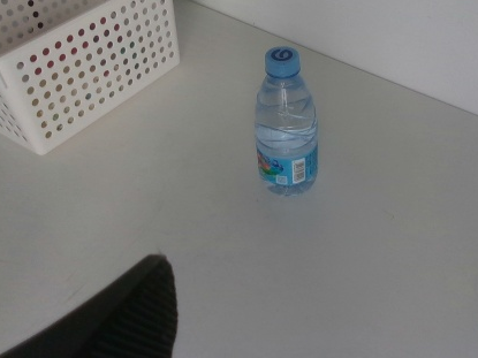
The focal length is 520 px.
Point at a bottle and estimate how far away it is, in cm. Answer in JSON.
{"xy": [288, 127], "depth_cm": 48.1}
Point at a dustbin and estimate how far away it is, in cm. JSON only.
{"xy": [66, 37], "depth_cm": 55.5}
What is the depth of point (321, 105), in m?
0.69
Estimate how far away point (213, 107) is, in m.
0.69
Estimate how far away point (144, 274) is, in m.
0.10
